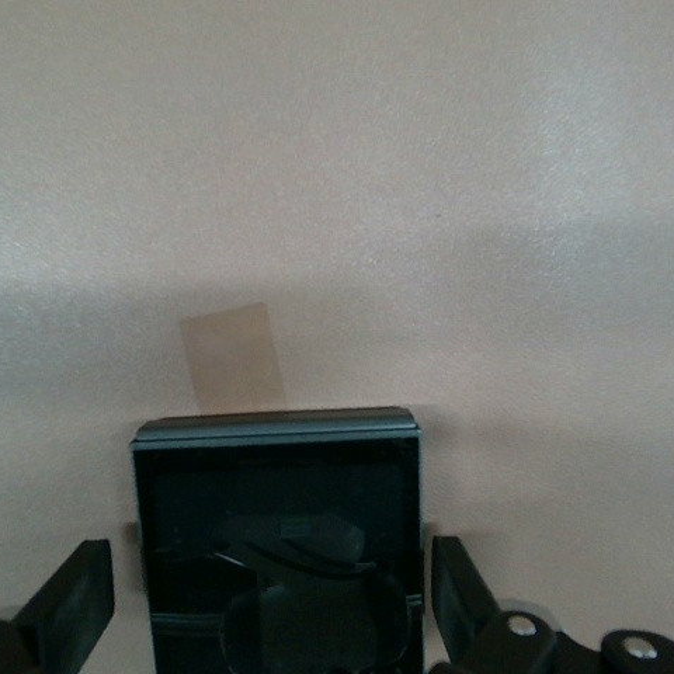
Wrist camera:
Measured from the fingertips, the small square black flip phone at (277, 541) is 32mm away.
